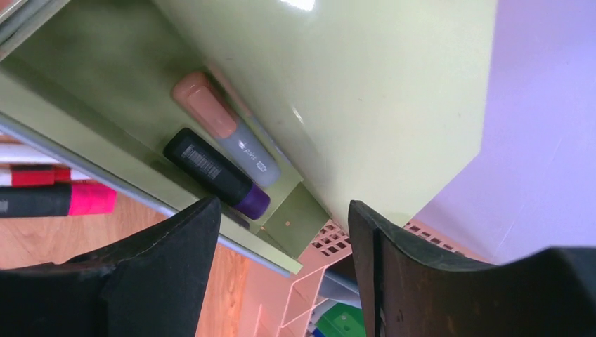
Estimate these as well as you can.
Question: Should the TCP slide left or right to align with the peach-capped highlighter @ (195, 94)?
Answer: left

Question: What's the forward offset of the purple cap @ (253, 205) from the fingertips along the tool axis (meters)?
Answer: 0.054 meters

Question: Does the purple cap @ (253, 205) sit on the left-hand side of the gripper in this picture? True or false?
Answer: true

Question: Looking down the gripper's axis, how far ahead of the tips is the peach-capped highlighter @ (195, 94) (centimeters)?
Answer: 6.7 centimeters

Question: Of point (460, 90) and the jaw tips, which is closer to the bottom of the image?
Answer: the jaw tips

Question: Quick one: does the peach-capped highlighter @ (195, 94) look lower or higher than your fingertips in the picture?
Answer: higher

